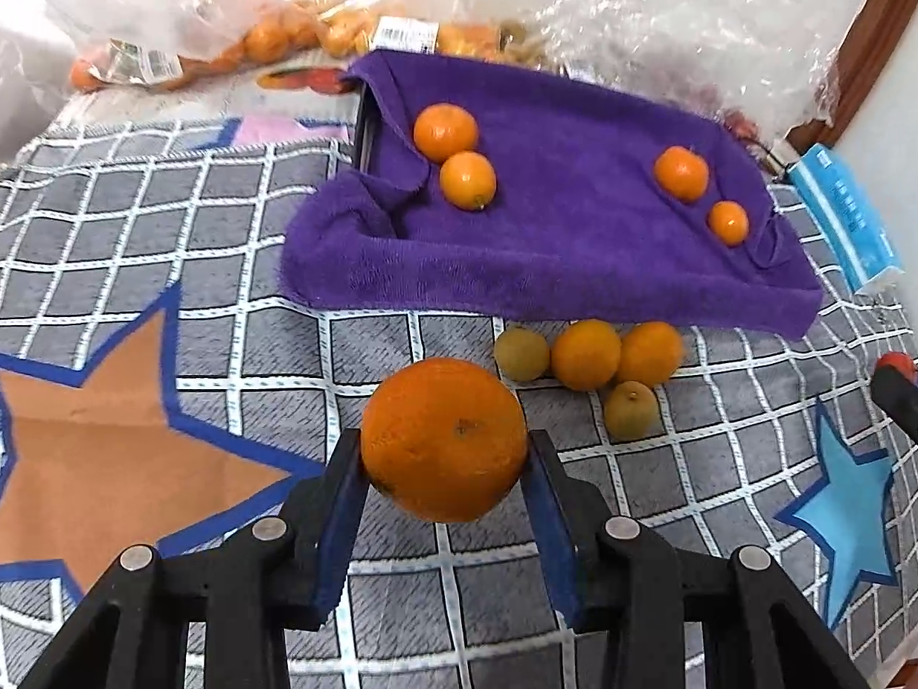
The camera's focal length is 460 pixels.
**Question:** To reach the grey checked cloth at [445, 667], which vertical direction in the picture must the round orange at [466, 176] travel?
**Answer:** down

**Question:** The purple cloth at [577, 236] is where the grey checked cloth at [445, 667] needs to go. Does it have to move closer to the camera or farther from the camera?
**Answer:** farther

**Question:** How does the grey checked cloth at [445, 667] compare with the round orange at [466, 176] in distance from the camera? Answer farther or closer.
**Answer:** closer

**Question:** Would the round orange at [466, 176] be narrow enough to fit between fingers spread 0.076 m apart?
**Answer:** Yes.

